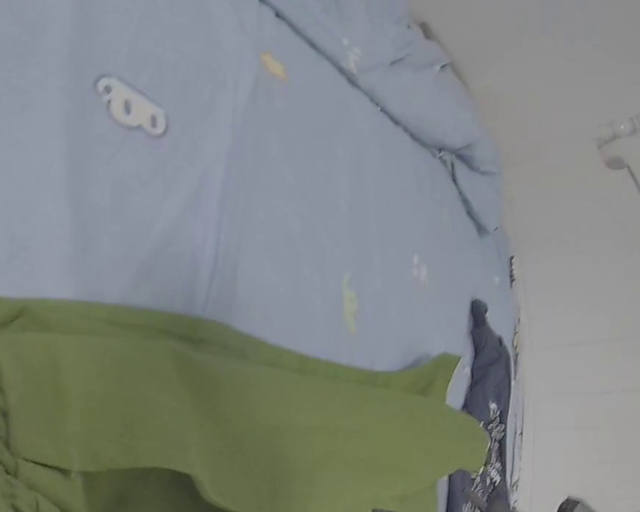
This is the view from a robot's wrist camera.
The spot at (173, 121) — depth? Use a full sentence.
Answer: The spot at (173, 121) lies at roughly 0.237 metres from the camera.
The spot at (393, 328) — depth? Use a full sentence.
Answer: The spot at (393, 328) lies at roughly 0.411 metres from the camera.
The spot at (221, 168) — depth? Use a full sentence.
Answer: The spot at (221, 168) lies at roughly 0.260 metres from the camera.
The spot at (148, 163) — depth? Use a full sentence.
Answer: The spot at (148, 163) lies at roughly 0.210 metres from the camera.
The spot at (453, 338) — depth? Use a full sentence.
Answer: The spot at (453, 338) lies at roughly 0.576 metres from the camera.
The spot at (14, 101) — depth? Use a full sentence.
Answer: The spot at (14, 101) lies at roughly 0.150 metres from the camera.
